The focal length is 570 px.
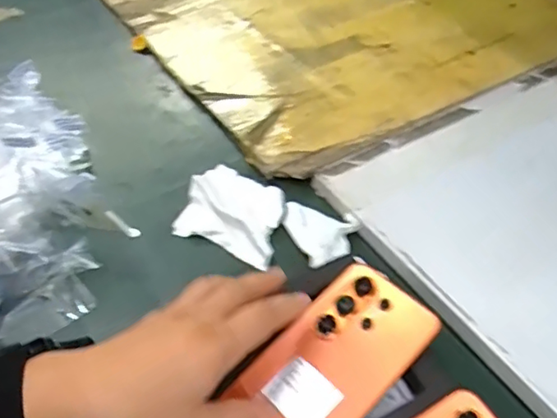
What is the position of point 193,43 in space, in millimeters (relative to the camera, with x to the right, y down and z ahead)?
(-98, -192, 662)

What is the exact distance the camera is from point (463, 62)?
64.7cm

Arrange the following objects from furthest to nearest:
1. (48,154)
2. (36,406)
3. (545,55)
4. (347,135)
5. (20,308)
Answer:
(545,55), (347,135), (48,154), (20,308), (36,406)

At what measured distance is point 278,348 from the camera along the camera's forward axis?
40.2 centimetres

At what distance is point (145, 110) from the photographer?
60.6cm

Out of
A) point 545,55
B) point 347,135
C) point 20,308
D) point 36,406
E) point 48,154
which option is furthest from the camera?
point 545,55

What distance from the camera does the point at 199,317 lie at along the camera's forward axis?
0.344 metres

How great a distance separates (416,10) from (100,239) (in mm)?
482

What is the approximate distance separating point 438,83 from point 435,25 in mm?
118

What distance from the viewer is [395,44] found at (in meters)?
0.672

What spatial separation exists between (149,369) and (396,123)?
373 millimetres

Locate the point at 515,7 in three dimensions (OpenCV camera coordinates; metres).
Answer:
(0.296, -0.251, 0.714)

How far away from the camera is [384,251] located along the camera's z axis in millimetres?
471

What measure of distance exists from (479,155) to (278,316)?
0.276 m

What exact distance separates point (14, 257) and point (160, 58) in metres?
0.300

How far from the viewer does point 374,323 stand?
402 mm

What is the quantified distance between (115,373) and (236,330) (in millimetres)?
74

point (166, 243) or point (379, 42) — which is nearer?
point (166, 243)

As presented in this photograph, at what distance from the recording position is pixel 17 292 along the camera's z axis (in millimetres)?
447

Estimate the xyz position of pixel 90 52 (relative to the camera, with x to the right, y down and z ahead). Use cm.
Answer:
(-21.7, -18.1, 66.2)

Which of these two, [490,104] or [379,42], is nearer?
[490,104]

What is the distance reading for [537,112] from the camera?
0.570 metres

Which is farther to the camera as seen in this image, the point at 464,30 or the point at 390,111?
the point at 464,30
